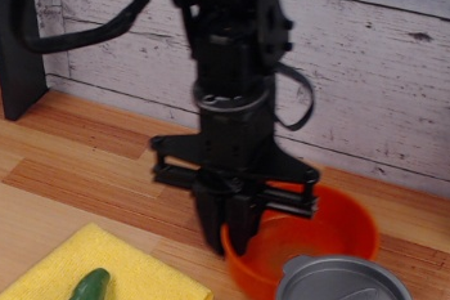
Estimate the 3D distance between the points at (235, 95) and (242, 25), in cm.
3.5
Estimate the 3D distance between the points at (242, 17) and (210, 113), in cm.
5.1
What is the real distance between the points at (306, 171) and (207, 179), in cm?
5.9
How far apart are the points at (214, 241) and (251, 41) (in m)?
0.137
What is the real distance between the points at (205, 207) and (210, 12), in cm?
11.2
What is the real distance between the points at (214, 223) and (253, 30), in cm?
12.6
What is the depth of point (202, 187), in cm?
45.4
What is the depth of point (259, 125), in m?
0.434
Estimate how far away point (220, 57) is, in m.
0.392
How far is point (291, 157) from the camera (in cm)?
44.2
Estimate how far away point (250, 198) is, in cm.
44.3
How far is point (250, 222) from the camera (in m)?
0.454
